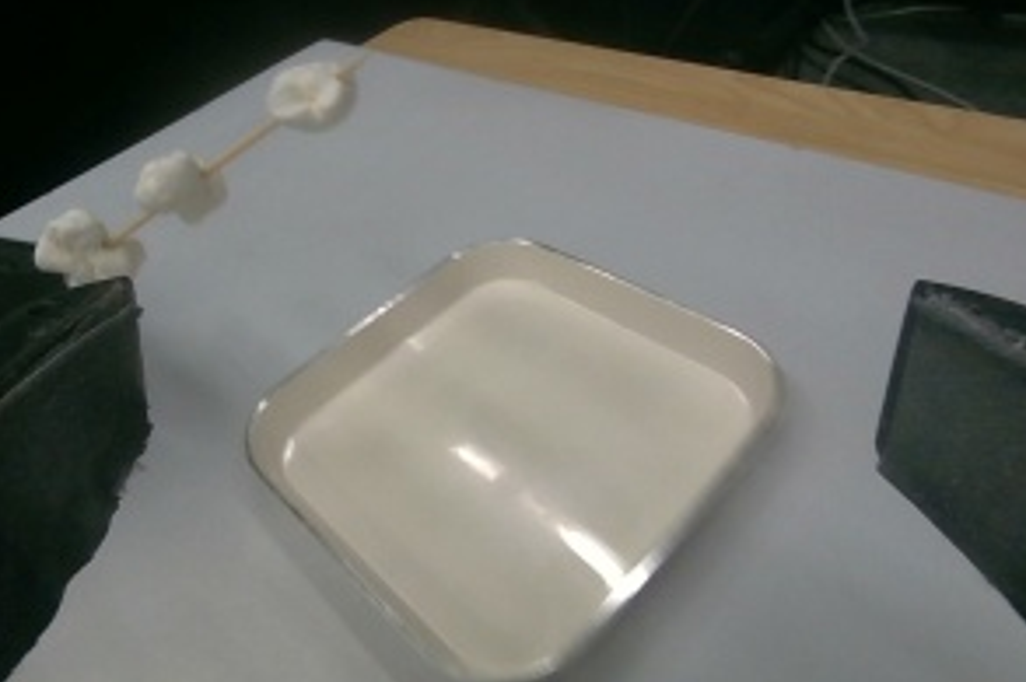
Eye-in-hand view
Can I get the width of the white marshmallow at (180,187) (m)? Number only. 0.015
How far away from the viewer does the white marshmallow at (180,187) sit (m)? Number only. 0.202
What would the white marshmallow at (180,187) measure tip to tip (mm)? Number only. 22
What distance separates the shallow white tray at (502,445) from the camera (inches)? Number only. 10.7
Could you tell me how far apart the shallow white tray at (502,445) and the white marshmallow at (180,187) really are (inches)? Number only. 5.7
